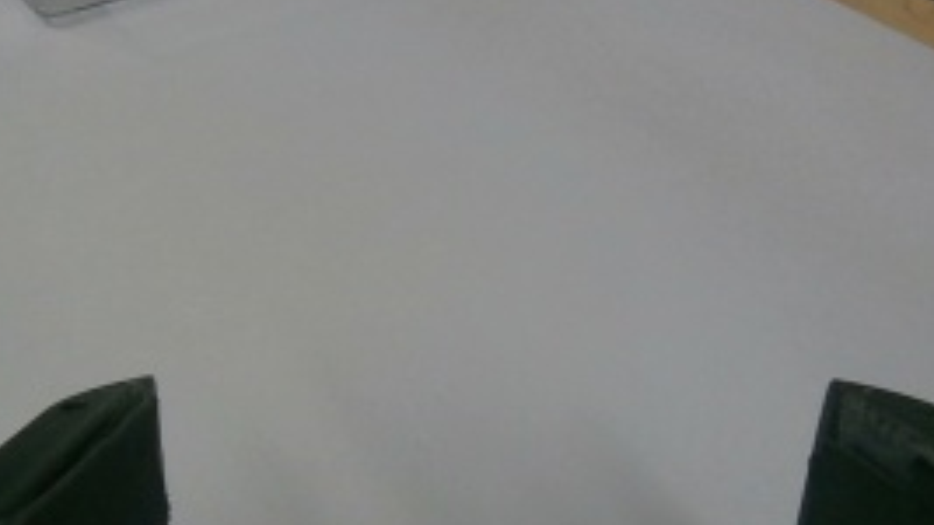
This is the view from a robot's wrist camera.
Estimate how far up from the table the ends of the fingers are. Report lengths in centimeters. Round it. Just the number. 7
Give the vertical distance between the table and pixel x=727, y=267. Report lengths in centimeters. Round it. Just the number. 0
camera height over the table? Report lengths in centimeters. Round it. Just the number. 17
